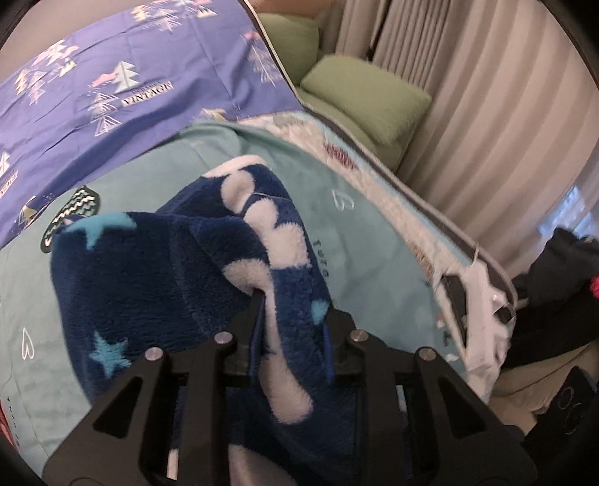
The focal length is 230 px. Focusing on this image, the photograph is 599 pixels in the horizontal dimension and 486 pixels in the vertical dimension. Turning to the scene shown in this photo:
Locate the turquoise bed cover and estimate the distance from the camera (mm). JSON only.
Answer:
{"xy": [359, 232], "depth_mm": 360}

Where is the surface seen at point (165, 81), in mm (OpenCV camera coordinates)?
(-394, -492, 528)

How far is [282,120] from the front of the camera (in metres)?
0.568

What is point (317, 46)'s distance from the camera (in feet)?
2.892

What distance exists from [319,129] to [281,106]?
7.62 inches

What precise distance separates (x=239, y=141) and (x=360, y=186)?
26.9 centimetres

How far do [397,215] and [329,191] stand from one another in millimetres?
170

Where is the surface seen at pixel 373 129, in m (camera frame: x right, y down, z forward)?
(0.294, -0.379, 0.717)

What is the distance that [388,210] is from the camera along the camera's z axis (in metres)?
0.460

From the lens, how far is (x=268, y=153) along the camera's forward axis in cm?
42.1

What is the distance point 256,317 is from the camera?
0.089 meters

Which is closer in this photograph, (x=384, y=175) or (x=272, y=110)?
(x=384, y=175)

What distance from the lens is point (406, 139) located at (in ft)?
2.788

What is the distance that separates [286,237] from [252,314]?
40 mm

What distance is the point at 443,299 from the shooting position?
0.339 m

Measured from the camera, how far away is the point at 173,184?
32.1 centimetres

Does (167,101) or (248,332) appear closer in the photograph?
(248,332)

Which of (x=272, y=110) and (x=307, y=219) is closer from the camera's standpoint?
(x=307, y=219)
